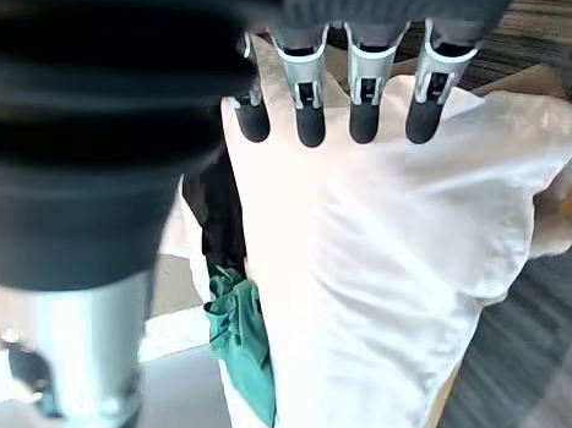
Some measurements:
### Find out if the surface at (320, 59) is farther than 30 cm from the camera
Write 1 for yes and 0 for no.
0

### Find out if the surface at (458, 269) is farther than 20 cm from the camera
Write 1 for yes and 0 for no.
1

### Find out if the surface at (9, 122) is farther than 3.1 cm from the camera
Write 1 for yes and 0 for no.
1

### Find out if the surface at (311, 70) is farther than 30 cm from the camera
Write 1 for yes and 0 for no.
0

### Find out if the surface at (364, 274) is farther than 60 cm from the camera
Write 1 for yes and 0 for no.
0

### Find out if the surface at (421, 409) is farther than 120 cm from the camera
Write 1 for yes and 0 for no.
0

